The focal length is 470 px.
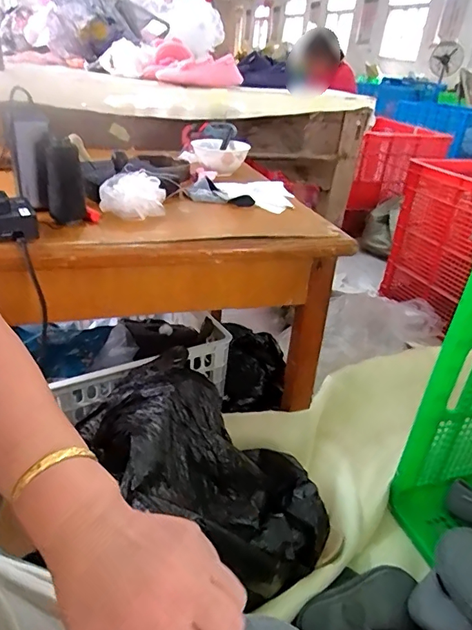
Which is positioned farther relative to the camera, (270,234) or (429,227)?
(429,227)

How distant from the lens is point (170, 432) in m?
0.61

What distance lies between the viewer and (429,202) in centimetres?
158.5

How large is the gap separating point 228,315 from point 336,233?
3.196 feet

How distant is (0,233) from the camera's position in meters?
0.58

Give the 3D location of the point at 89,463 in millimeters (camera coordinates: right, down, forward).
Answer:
(-103, 104, 328)

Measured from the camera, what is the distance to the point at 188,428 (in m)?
0.65

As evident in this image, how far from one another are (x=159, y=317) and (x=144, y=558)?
94.3 centimetres

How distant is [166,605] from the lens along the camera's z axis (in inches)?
9.75

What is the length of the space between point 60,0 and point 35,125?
124.5cm

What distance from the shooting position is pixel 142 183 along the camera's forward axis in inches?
27.82

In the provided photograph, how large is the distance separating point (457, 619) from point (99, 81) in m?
1.68

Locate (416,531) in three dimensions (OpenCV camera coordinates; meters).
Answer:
(0.351, 0.420, 0.904)

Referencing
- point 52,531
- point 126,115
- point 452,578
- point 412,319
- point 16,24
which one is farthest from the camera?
point 16,24

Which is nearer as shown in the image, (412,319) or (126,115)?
(126,115)

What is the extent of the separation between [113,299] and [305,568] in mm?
512

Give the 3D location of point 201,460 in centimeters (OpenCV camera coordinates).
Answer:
(-4.9, 20.6, 65.9)

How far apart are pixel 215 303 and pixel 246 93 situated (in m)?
0.84

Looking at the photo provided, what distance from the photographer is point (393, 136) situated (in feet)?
7.84

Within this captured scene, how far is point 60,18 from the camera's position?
1.54 metres

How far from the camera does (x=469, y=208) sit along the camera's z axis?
1.42 meters

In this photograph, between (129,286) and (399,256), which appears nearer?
(129,286)

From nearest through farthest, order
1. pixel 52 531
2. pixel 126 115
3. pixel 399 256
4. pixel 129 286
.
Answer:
pixel 52 531 < pixel 129 286 < pixel 126 115 < pixel 399 256
